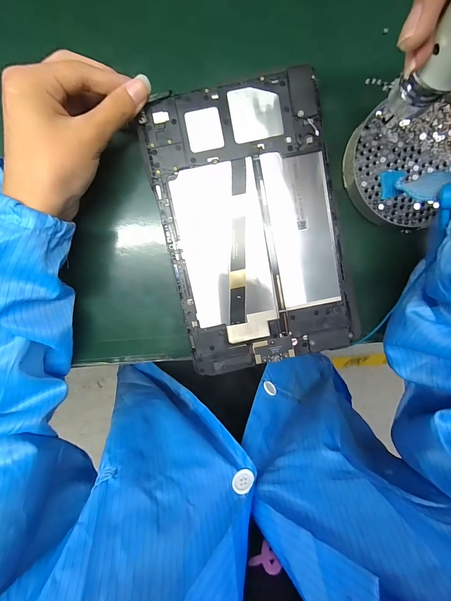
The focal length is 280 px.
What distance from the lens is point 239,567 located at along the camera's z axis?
170 millimetres

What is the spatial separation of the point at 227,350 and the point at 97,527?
15.5 centimetres

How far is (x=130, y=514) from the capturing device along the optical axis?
201 mm

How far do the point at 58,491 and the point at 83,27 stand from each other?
1.428ft

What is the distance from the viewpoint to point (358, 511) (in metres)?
0.200

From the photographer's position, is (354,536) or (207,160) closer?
(354,536)

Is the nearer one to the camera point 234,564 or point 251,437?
point 234,564

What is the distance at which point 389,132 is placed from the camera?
247 millimetres

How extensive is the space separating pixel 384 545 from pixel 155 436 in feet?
0.644

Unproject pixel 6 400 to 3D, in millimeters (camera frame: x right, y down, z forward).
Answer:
(-188, 86, 237)

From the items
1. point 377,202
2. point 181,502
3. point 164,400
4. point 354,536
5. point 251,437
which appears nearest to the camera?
point 354,536

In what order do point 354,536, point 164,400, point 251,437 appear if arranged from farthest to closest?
point 164,400, point 251,437, point 354,536

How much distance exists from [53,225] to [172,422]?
0.216 meters

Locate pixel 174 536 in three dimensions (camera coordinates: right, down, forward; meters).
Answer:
(-0.037, 0.170, 0.199)

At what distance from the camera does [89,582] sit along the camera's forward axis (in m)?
0.165

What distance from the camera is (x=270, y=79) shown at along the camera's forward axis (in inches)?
8.98

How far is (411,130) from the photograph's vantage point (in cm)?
24.7

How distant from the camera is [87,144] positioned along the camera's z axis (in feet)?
0.657

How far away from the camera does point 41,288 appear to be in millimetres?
220

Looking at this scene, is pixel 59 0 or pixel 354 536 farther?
pixel 59 0

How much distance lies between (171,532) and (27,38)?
1.455 feet

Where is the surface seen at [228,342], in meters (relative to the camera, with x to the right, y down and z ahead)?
(0.003, 0.039, 0.256)

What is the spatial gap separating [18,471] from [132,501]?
99 millimetres
